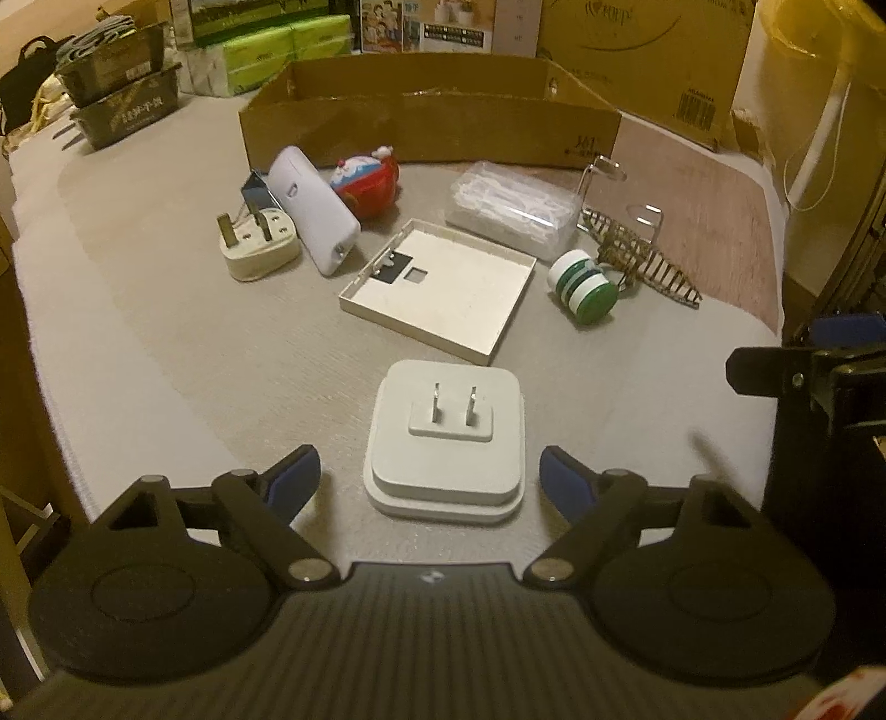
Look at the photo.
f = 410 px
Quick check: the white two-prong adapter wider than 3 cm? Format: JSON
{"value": true}

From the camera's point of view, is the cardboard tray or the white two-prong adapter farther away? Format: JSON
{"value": "cardboard tray"}

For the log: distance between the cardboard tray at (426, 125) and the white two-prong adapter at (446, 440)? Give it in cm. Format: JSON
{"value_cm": 26.9}

